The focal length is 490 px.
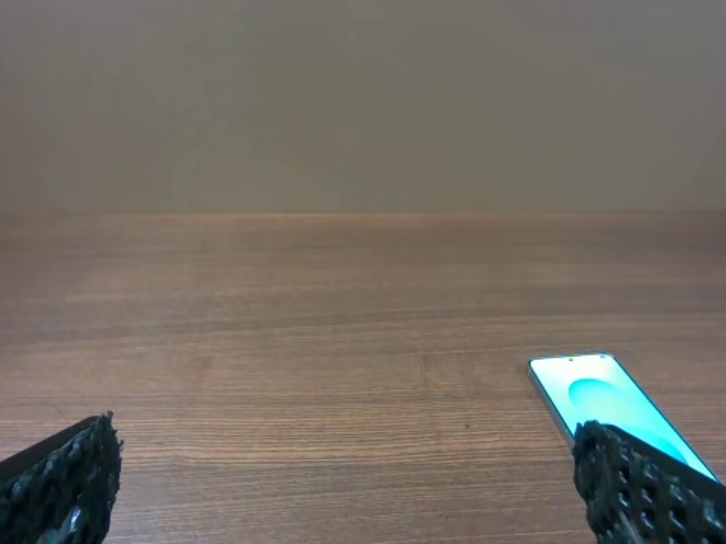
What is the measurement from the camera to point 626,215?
2.105 ft

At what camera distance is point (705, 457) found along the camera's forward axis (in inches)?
12.06

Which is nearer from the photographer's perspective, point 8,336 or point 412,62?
point 8,336

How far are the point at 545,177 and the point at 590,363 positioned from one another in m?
0.325

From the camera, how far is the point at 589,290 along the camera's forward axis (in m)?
0.479

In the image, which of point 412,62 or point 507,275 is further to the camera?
point 412,62

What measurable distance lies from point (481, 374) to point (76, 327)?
0.339 m

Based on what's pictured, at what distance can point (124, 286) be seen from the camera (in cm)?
47.1

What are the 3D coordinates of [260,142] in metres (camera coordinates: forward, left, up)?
(0.586, 0.122, 0.155)

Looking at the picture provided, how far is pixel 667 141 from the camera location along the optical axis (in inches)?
24.03

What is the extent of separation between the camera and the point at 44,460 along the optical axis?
7.4 centimetres

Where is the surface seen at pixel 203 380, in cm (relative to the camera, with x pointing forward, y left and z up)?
(36.0, 11.8, -8.0)

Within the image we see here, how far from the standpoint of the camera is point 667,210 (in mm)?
659

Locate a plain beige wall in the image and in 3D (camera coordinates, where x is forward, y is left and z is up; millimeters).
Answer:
(357,91), at (562, 6, 207)

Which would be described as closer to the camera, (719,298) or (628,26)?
(719,298)

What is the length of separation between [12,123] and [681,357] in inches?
28.47

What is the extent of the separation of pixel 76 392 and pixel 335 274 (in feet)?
0.811

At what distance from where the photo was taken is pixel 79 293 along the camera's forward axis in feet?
1.505
